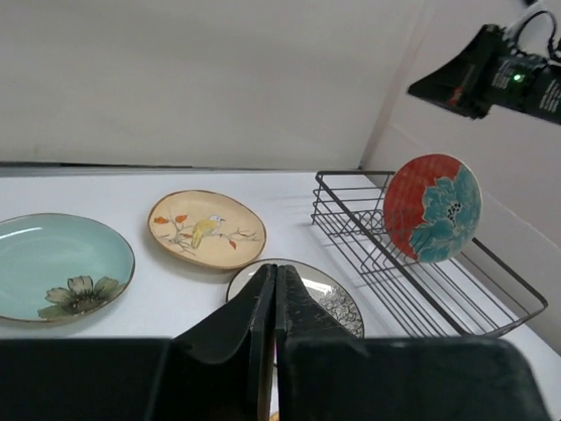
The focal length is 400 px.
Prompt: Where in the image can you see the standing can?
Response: I'd need a view that shows the standing can, and this one doesn't.

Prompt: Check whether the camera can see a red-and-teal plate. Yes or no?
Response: yes

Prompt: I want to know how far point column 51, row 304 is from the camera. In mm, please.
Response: ~473 mm

